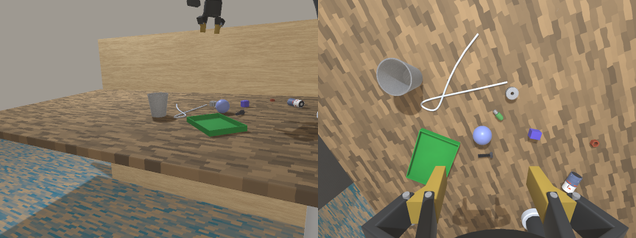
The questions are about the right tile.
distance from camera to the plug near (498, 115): 43.4cm
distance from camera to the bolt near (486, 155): 47.5cm
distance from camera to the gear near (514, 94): 41.1cm
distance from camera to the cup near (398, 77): 41.4cm
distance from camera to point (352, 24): 40.7cm
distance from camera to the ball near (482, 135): 41.3cm
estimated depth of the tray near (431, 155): 50.0cm
